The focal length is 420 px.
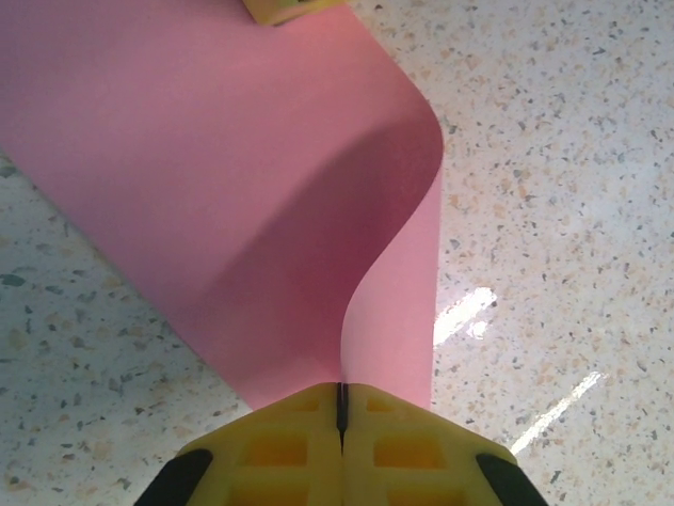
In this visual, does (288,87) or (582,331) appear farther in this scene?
(582,331)

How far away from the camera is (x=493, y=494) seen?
0.171 ft

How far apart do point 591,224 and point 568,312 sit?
0.107ft

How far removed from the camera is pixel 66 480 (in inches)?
4.25

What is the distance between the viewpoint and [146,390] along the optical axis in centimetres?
11.2

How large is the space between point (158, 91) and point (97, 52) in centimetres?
1.6

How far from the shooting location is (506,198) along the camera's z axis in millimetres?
138

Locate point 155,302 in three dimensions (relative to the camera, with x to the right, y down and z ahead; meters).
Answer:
(-0.049, 0.013, 0.111)

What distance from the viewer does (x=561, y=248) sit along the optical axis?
146 mm

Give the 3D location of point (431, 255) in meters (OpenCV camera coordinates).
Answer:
(0.030, 0.001, 0.132)

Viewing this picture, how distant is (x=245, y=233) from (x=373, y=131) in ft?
0.160

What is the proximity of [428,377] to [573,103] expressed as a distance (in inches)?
4.21

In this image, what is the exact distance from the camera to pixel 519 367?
0.145 m

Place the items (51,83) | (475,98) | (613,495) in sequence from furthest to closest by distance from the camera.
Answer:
(613,495), (475,98), (51,83)

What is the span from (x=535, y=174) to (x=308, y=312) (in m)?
0.090

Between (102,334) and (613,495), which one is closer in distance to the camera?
(102,334)

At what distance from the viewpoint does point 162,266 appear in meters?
0.111

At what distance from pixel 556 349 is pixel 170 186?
0.139 m

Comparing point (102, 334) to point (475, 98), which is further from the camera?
point (475, 98)

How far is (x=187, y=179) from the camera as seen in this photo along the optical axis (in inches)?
4.37

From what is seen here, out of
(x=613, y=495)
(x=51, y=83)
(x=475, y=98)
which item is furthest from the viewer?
(x=613, y=495)

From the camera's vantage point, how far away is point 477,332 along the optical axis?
0.139 meters

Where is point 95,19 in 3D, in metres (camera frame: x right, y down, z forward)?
(-0.060, -0.058, 0.103)
